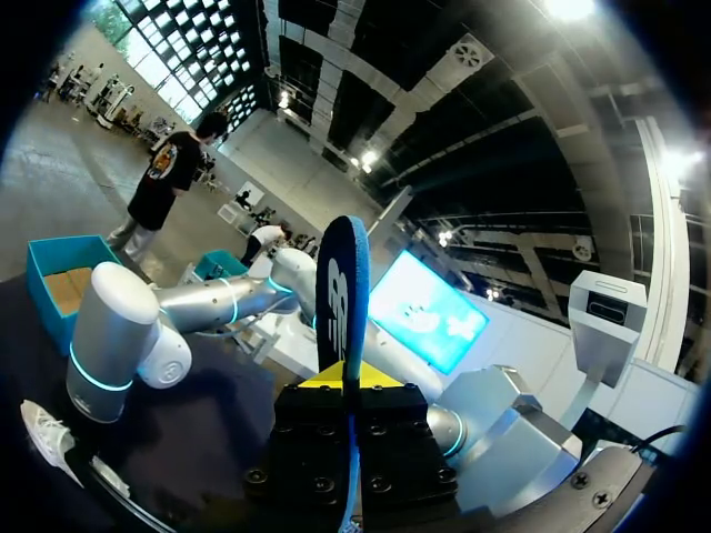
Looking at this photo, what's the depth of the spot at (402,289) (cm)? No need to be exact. Around 196cm.
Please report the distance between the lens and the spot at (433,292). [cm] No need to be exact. Somewhere near 192cm.
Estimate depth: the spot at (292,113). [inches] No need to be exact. Somewhere near 281in.
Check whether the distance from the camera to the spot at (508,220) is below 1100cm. Yes.
